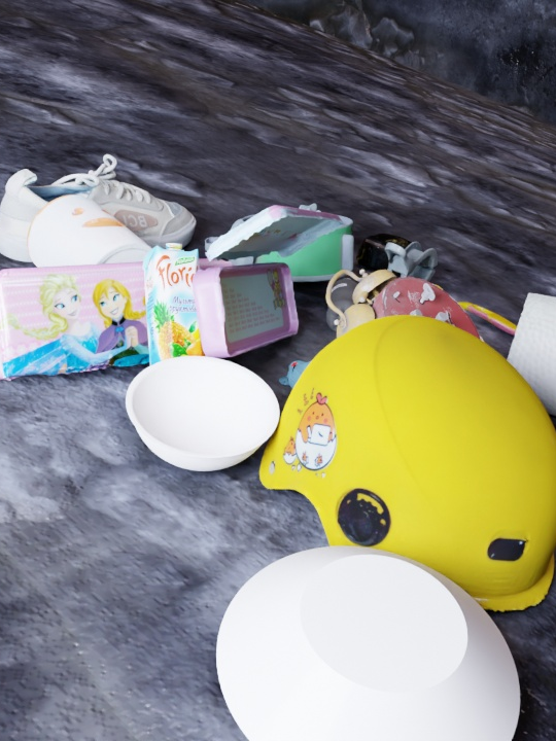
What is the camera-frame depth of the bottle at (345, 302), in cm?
100.6
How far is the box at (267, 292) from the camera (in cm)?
82.1
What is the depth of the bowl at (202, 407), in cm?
69.5
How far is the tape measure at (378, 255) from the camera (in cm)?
118.4
